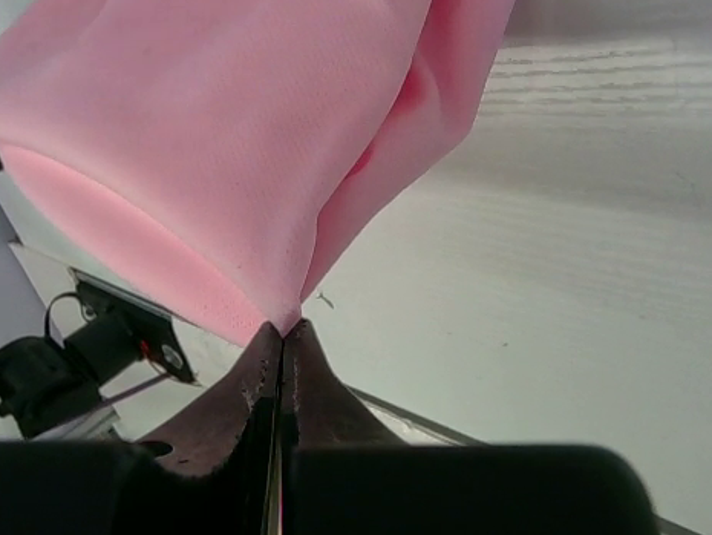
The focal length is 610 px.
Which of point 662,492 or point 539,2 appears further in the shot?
point 662,492

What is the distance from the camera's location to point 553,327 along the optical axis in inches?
10.25

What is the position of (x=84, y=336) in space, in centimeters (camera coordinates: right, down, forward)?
(-26.8, 6.8, 57.9)

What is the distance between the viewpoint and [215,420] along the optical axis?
8.4cm

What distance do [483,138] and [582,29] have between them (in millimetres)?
53

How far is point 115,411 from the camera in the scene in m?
0.825

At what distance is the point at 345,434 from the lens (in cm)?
8.0

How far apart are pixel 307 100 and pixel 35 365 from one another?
49.4 cm

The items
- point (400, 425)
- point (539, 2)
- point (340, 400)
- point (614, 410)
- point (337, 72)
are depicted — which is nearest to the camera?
point (340, 400)

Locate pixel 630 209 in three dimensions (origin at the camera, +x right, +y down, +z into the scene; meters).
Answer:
(0.092, -0.020, 0.211)

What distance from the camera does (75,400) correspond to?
55.0cm

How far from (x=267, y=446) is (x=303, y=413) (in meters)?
0.011

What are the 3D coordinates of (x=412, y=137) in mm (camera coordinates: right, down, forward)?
(16, -37, 172)

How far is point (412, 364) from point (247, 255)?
21.5cm

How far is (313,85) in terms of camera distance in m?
0.148

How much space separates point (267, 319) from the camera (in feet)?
0.449

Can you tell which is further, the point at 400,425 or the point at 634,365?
the point at 400,425

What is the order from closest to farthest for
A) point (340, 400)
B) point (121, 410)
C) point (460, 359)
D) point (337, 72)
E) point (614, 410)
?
point (340, 400)
point (337, 72)
point (614, 410)
point (460, 359)
point (121, 410)

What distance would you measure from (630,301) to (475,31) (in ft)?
0.379

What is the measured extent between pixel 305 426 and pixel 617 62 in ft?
0.519

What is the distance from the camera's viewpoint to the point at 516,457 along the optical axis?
3.4 centimetres

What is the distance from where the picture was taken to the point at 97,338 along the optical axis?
58.1 centimetres
